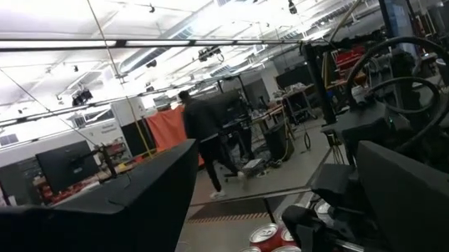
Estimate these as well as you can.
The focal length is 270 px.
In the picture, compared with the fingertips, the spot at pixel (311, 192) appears lower.
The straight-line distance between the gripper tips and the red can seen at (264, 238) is 39.2 centimeters.
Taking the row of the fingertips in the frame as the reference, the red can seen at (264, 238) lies below it.
